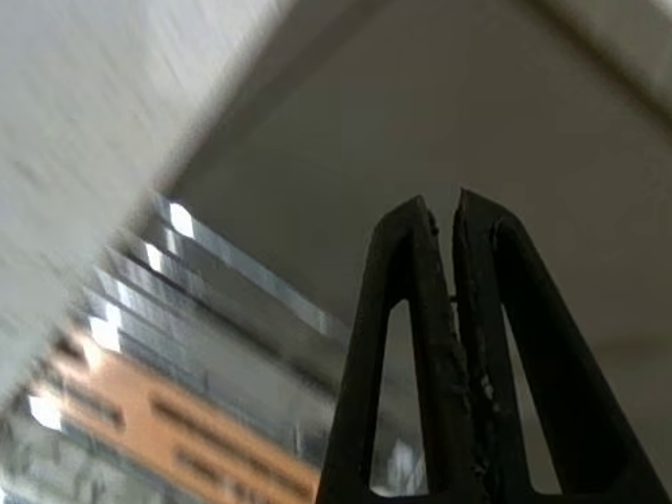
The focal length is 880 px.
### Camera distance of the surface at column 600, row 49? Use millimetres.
384 mm

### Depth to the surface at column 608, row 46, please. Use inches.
15.0 in

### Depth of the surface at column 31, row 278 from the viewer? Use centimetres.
21.5 cm

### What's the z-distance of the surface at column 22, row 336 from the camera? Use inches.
8.4 in

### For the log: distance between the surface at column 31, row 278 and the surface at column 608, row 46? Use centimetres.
27.3 cm

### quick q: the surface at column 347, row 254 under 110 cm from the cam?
yes

